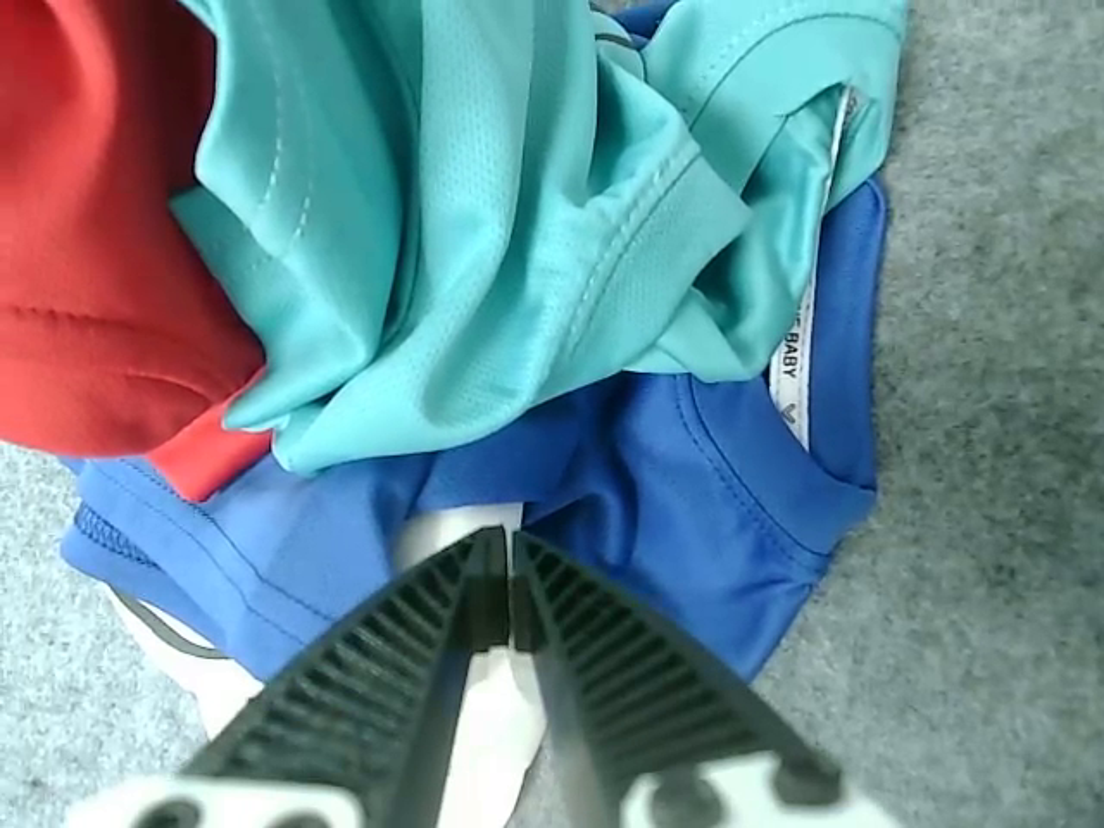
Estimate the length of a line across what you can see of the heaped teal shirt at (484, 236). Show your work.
Real span ≈ 14.2 cm
Opposite edges: (190, 236), (818, 236)
Apparent span = 818 − 190 = 628 px
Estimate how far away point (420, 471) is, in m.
0.163
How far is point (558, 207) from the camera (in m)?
0.148
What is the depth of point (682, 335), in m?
0.167
